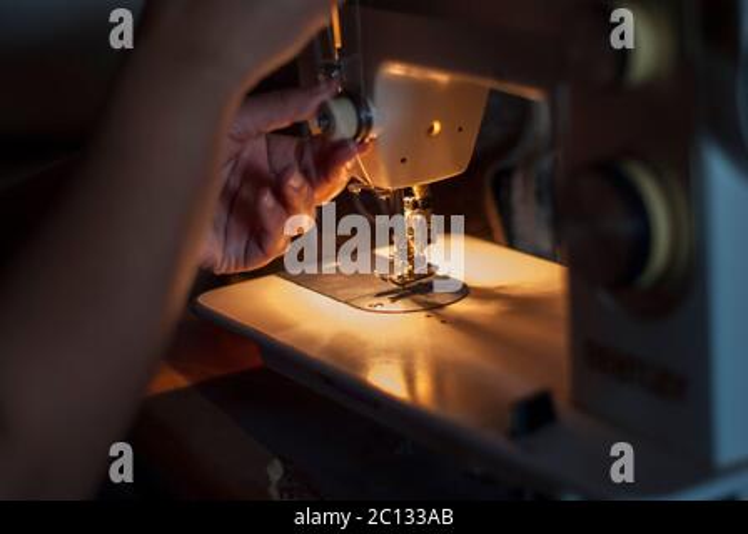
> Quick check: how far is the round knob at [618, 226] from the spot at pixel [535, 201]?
Roughly 0.232 metres in a straight line.
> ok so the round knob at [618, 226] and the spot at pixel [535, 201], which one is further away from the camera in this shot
I'd go with the spot at pixel [535, 201].
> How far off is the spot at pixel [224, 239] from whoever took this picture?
The depth is 0.942 metres.
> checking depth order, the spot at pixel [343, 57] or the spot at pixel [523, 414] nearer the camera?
The spot at pixel [523, 414], I think.
